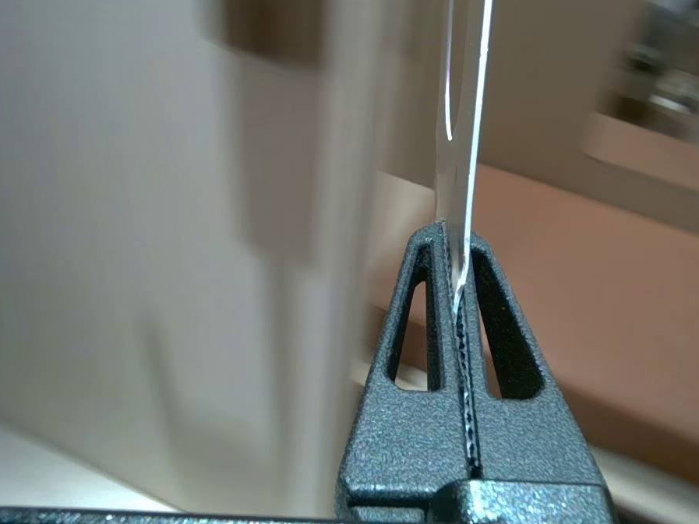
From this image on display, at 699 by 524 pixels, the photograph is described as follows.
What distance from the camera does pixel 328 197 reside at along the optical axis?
35.9 cm

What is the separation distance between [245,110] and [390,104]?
10.2cm

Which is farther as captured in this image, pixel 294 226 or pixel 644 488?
pixel 644 488

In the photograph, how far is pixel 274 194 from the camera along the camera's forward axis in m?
0.382

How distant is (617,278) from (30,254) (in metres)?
0.741

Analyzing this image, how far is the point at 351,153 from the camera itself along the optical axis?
330 mm

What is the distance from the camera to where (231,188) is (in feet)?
1.306

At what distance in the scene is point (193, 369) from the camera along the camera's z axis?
585 millimetres

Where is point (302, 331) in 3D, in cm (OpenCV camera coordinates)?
(-4.1, 6.2, 45.9)

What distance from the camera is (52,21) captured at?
386mm

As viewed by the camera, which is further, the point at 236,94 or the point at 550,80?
the point at 550,80

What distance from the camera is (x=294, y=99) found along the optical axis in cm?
32.6

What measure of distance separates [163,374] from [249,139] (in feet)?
1.221

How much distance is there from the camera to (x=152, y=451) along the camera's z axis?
30.59 inches

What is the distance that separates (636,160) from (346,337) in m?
0.658

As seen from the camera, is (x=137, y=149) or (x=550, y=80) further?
(x=550, y=80)

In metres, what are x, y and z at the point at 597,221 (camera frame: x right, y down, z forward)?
(0.404, -0.067, 0.790)

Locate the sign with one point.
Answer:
(464, 103)
